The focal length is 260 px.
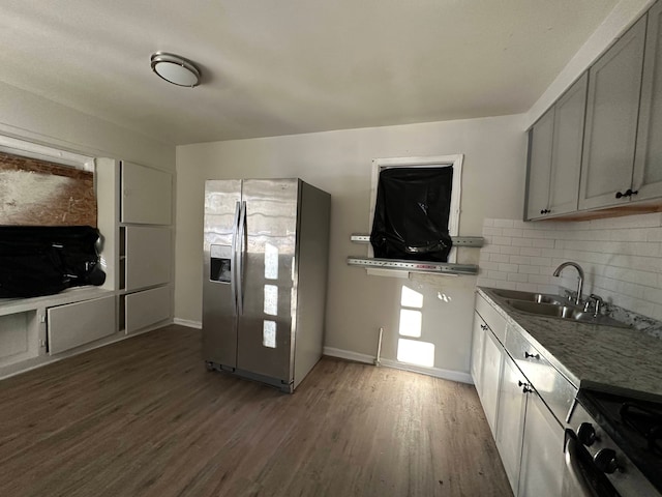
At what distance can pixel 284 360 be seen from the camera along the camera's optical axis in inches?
89.7

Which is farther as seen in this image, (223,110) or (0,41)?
(223,110)

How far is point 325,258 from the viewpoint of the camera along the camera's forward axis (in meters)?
2.89

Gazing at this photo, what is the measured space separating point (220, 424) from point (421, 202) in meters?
2.59

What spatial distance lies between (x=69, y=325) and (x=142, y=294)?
0.75 metres

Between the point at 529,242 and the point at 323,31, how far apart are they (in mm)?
2398

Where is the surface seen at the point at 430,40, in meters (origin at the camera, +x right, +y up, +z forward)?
(0.59, 1.23, 1.56)

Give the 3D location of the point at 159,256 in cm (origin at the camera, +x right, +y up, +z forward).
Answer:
(-230, -10, 353)

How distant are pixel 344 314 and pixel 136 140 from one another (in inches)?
130

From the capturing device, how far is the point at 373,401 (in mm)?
2252

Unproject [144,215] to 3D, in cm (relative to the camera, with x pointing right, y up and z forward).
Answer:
(-233, 41, 328)

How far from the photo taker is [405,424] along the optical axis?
199 cm

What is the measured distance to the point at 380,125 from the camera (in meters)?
2.79

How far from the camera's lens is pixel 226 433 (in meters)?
1.83

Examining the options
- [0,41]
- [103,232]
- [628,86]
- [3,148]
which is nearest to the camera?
[628,86]

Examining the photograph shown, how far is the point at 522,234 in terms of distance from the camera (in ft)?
7.99

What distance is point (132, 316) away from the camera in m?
3.20

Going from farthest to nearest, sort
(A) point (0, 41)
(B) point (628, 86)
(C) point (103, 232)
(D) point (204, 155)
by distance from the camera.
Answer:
(D) point (204, 155)
(C) point (103, 232)
(A) point (0, 41)
(B) point (628, 86)

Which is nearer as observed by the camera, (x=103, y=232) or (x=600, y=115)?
(x=600, y=115)

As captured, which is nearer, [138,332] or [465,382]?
[465,382]

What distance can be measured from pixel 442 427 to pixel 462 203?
1.94 m

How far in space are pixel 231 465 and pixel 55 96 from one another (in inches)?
137

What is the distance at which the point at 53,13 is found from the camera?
4.83ft
